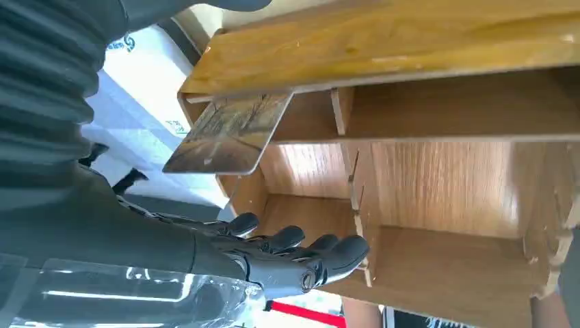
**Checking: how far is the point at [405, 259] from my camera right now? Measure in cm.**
about 22.4 cm

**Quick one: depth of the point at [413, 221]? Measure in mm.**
about 230 mm

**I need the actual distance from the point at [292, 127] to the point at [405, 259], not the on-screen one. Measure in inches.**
about 5.4 in

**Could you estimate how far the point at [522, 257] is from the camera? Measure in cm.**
about 19.6 cm

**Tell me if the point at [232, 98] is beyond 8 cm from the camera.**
yes

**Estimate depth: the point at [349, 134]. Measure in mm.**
about 152 mm

